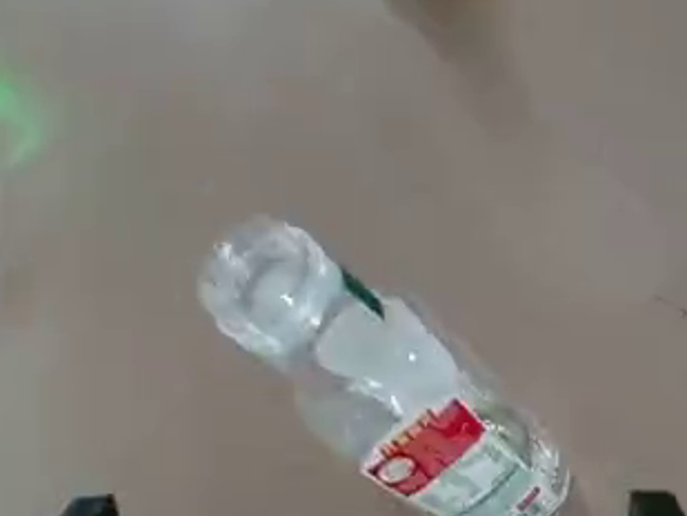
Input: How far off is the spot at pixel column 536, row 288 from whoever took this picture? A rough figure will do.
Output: Somewhere near 457 millimetres.
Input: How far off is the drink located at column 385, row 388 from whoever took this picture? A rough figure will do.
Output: Somewhere near 301 millimetres.
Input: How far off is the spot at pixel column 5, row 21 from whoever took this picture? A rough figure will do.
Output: Somewhere near 1144 millimetres.
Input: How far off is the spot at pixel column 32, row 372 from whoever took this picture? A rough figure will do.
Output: Somewhere near 662 millimetres.
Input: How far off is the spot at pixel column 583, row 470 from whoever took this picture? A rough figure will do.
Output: Somewhere near 390 millimetres.
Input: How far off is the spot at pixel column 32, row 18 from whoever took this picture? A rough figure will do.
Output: Somewhere near 1096 millimetres.
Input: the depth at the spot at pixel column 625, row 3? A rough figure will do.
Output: It's roughly 539 millimetres from the lens.
